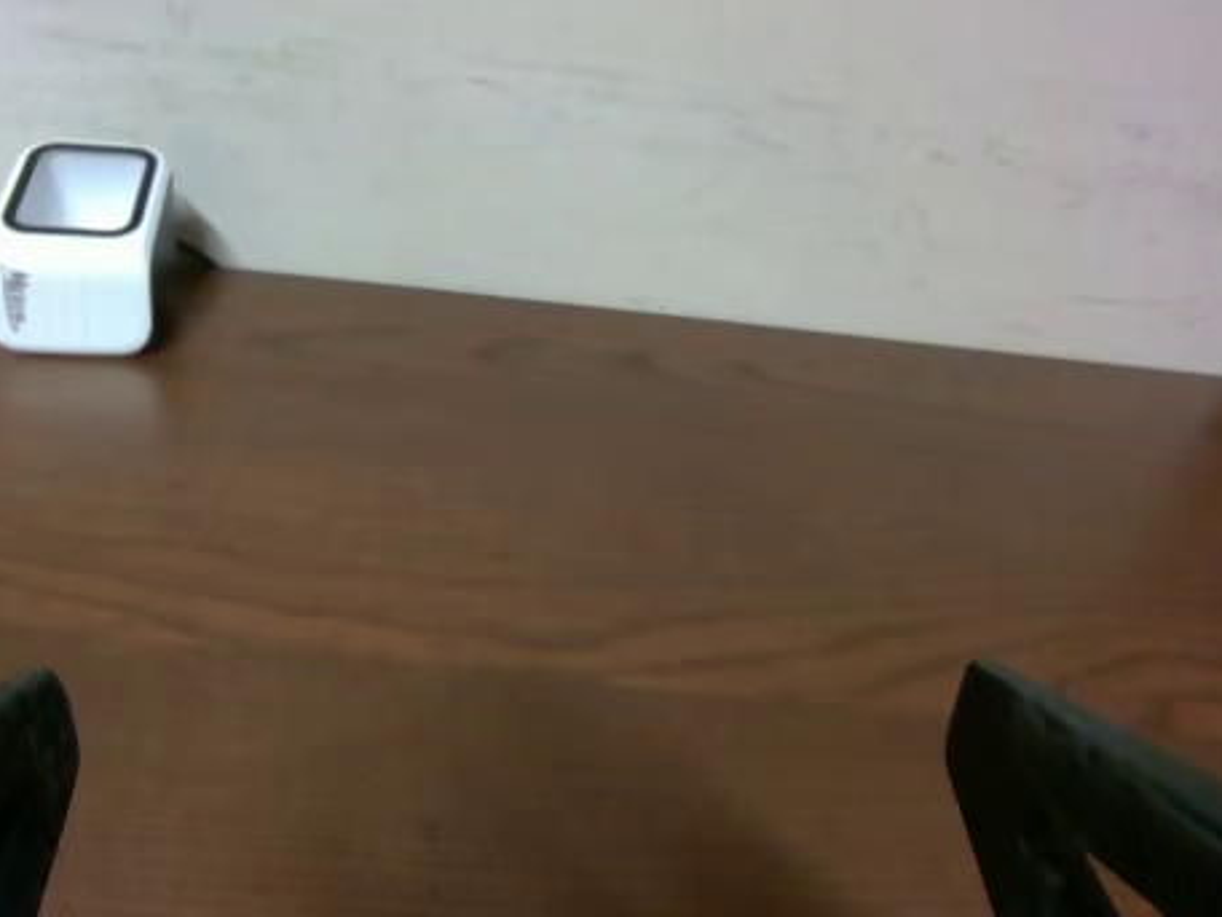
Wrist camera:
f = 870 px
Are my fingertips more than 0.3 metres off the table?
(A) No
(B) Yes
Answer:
(A) No
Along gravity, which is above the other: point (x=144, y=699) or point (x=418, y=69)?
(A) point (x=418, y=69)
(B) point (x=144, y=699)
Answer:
(A) point (x=418, y=69)
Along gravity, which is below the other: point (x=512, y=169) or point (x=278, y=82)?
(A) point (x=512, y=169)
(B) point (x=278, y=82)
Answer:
(A) point (x=512, y=169)
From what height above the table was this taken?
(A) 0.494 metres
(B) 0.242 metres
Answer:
(B) 0.242 metres
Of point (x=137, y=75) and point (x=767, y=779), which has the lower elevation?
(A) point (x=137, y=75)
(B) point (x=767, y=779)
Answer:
(B) point (x=767, y=779)
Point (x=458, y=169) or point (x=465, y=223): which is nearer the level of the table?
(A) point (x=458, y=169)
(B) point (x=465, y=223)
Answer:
(B) point (x=465, y=223)
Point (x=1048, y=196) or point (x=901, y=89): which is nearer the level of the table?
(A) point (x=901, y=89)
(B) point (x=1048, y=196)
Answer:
(B) point (x=1048, y=196)
